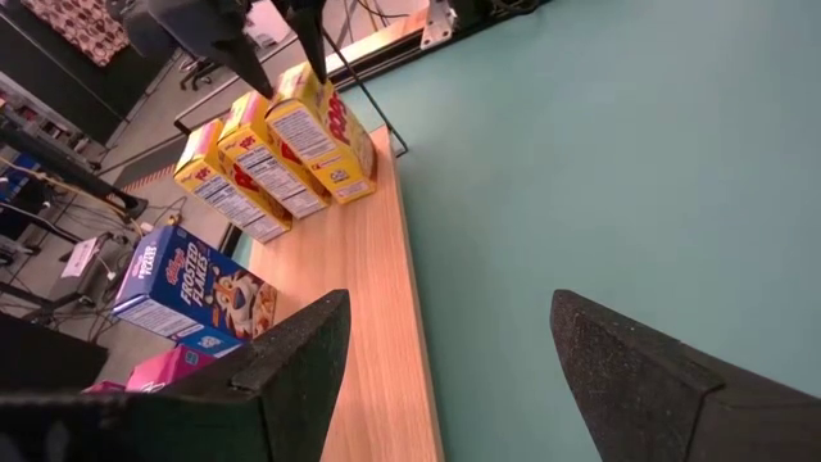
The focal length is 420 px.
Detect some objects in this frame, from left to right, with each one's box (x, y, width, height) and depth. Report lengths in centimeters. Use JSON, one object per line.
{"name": "black office chair", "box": [106, 0, 116, 91], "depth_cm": 30.8}
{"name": "blue cereal box", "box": [113, 226, 163, 131], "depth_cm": 31.2}
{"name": "pink cereal box", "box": [126, 345, 90, 48], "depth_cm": 22.7}
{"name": "yellow cereal box", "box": [174, 121, 117, 122], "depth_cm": 39.0}
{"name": "yellow cereal box", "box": [218, 91, 112, 127], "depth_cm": 37.9}
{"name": "yellow cereal box", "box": [266, 63, 110, 140], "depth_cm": 35.8}

